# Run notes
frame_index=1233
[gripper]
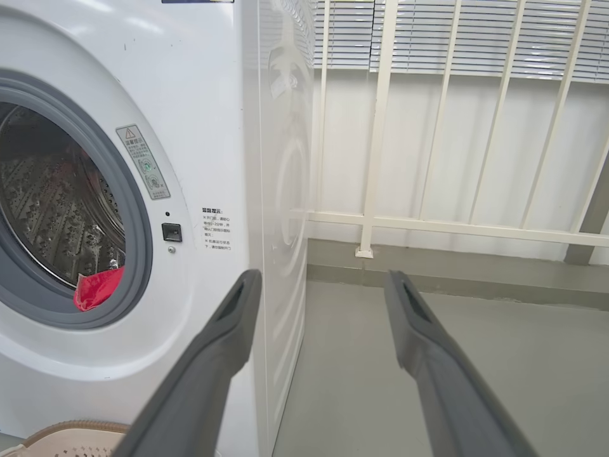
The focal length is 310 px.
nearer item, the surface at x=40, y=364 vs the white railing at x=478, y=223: the surface at x=40, y=364
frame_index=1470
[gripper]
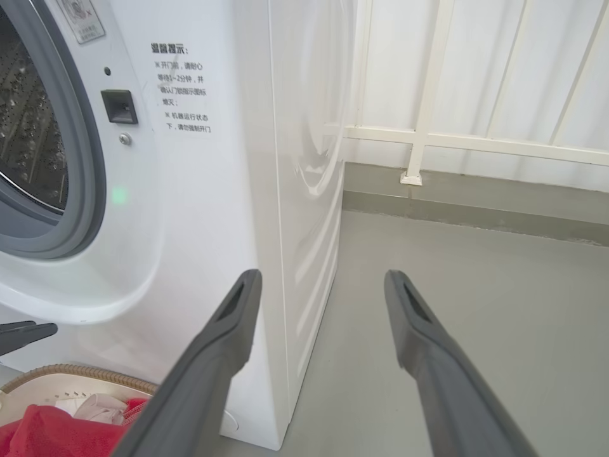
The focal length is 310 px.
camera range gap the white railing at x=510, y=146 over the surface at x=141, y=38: 75.0 centimeters
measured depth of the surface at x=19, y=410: 38.2 centimeters
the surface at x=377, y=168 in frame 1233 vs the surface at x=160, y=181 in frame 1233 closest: the surface at x=160, y=181 in frame 1233
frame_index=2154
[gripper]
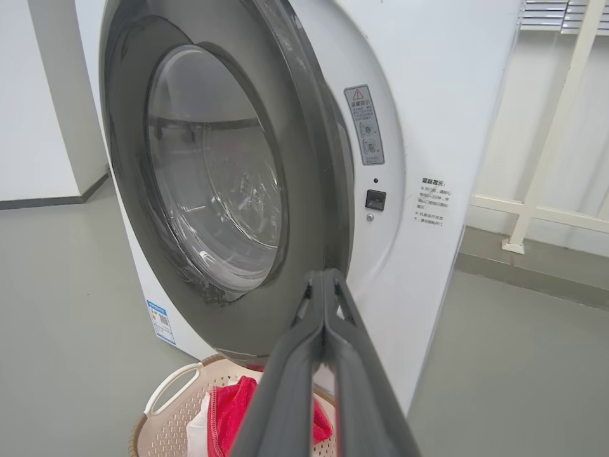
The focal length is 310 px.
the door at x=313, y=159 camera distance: 22.3 centimeters
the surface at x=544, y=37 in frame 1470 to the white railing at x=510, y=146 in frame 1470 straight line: 30.4 centimeters
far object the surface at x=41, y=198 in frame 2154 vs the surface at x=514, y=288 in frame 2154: the surface at x=41, y=198 in frame 2154
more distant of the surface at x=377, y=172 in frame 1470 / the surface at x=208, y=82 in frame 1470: the surface at x=377, y=172 in frame 1470
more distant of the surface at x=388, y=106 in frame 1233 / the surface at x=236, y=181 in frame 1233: the surface at x=388, y=106 in frame 1233
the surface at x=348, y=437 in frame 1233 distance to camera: 59.3 centimeters
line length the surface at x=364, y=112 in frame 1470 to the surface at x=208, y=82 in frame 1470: 94.8 centimeters
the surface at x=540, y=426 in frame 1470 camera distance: 44.0 centimeters
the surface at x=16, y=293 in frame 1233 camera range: 45.0 centimeters
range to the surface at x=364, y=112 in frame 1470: 102.5 centimeters
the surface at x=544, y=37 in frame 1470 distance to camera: 81.7 centimeters
